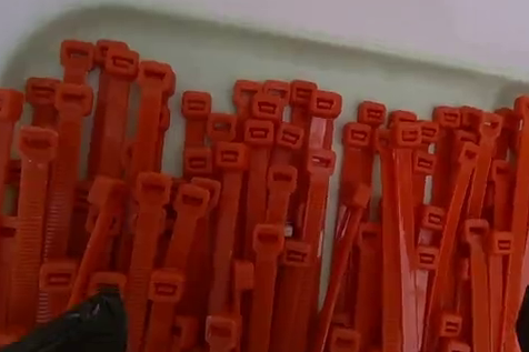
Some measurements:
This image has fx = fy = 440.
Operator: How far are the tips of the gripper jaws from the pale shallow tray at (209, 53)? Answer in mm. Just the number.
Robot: 93
